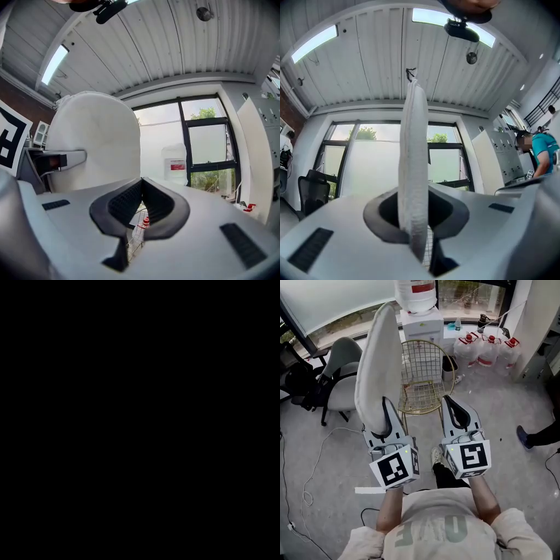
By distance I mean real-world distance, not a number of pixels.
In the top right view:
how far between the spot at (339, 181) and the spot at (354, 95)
about 1.9 meters
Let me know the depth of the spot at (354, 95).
about 1.4 meters
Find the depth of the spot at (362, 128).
about 1.8 meters
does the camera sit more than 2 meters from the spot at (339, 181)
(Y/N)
N
